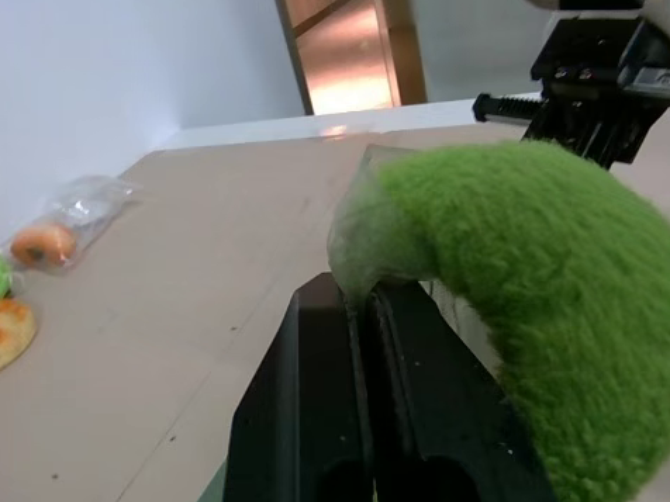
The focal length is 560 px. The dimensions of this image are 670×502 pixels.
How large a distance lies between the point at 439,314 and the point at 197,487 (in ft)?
0.93

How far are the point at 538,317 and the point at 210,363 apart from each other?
35.8 centimetres

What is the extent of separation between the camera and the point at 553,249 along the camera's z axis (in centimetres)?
7.0

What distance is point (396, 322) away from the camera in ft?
0.25

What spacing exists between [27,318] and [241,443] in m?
0.51

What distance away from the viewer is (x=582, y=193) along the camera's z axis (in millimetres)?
72

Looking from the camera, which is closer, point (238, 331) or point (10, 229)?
point (238, 331)

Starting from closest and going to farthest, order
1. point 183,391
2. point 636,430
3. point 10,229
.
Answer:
point 636,430 < point 183,391 < point 10,229

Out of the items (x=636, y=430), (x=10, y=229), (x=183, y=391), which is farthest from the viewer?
(x=10, y=229)

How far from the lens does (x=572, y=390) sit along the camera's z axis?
69 millimetres

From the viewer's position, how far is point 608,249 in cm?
6.9

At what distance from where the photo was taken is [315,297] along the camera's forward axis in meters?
0.08

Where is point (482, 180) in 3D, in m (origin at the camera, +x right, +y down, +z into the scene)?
(0.019, -0.009, 0.074)

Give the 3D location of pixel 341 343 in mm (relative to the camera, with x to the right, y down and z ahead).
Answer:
(1, 12, 71)

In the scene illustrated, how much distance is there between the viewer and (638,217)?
7.0cm

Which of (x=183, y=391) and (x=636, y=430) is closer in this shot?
(x=636, y=430)

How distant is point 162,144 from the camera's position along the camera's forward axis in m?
0.89

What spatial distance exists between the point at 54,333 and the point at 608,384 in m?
0.51

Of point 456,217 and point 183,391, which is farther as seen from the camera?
point 183,391

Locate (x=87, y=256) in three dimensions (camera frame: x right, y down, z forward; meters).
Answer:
(-0.276, 0.006, 0.606)

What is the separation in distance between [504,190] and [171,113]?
914 mm

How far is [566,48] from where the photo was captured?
0.23 m

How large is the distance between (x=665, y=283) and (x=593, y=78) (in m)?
0.18
